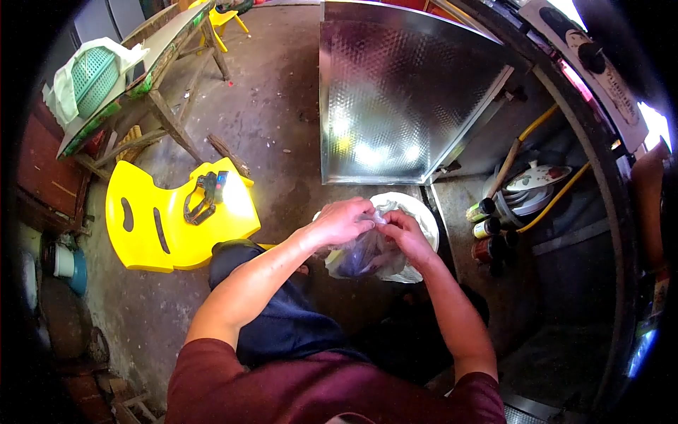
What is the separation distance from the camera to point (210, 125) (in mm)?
896

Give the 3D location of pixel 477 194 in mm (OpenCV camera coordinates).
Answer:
(528, -63, 762)

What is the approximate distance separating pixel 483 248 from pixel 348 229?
1.798 ft

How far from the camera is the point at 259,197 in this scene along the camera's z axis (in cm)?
80.6

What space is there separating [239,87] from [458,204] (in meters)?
1.263

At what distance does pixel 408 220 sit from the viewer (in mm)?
385

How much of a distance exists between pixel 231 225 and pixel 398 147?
0.638 m

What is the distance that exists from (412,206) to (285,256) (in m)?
0.540

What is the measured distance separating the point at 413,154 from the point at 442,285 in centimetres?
58.9

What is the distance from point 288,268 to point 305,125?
0.808m

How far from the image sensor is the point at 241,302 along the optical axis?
0.255 metres

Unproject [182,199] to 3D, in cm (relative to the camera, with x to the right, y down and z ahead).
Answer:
(-47.4, -3.2, 49.3)

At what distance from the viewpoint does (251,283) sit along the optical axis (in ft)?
0.881

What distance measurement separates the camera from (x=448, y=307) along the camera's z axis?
0.314 m

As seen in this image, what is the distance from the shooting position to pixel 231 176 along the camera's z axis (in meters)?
0.555

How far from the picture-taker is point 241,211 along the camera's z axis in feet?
1.724

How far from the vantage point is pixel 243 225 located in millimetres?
511

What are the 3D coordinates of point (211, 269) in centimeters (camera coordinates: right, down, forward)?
(-23.8, 10.5, 31.7)
